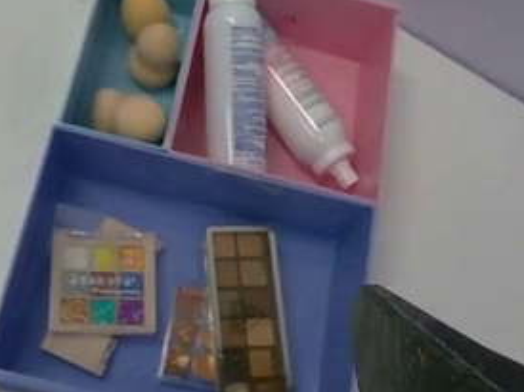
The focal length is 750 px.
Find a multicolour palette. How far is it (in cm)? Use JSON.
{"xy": [104, 291], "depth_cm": 51.3}
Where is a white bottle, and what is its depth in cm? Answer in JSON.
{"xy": [236, 125], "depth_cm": 52.8}
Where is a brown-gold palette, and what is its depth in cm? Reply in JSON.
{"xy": [241, 253], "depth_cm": 53.0}
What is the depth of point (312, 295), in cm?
54.8
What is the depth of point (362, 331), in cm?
14.2
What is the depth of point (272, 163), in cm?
58.0
